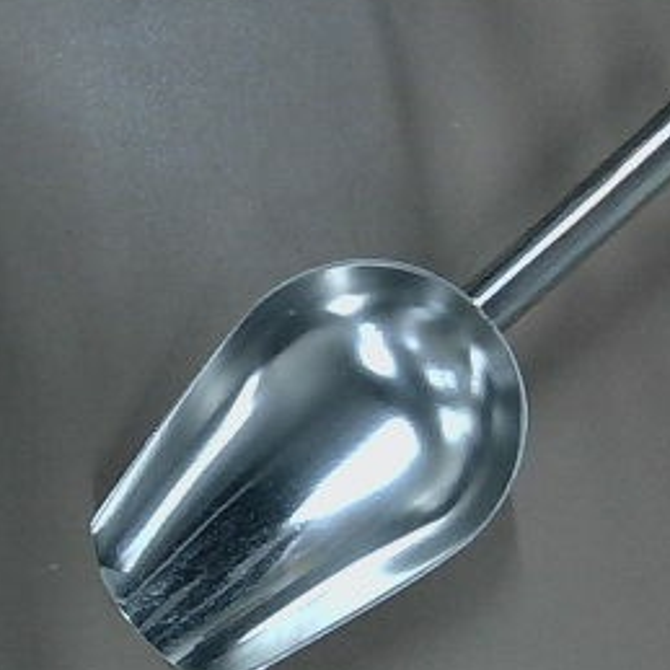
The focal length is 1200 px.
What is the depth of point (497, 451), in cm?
35.9
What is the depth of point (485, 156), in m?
0.406
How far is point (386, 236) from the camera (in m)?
0.406
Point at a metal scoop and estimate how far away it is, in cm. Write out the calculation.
Pixel: (316, 469)
Edges: (362, 259), (511, 490)
Span in the image = sqrt((511 - 362)^2 + (490 - 259)^2) = 275 px
Physical span: about 8.2 cm
Depth = focal length * physical span / span in the image = 1200 * 8.2 / 275 = 35.8 cm
